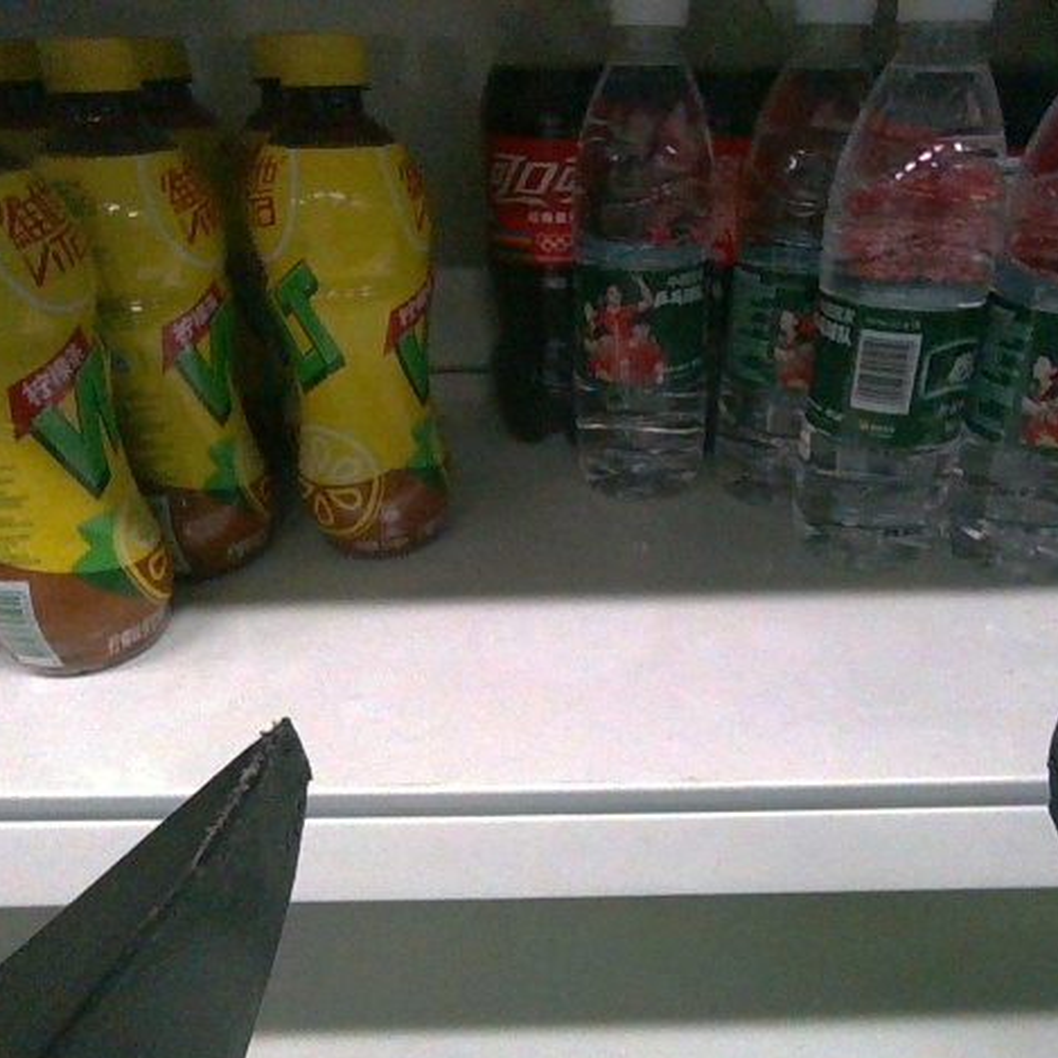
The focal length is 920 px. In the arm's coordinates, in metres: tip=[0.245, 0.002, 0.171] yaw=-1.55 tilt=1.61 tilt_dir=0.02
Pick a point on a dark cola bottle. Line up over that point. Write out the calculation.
Dark cola bottle: at (529, 204)
Going straight down, the gripper lands: below the picture
Gap right in the picture ≈ -0.037 m
Gap up in the picture ≈ 0.395 m
Picture right, in the arm's axes = (cos(yaw), sin(yaw)) = (cos(-1.55), sin(-1.55)) = (0.021, -1.000)
Picture up, in the arm's axes = (-sin(yaw), cos(yaw)) = (1.000, 0.021)
Move = gap right · picture right + gap up · picture up = -0.037 · (0.021, -1.000) + 0.395 · (1.000, 0.021) = (0.394, 0.045) m
Target = tip + move = (0.245, 0.002) + (0.394, 0.045) = (0.639, 0.047) m
Length of the move = √(0.394² + 0.045²) = 0.397 m
Already lined up (within 0.02 m)? 0.397 ≥ 0.02, so no
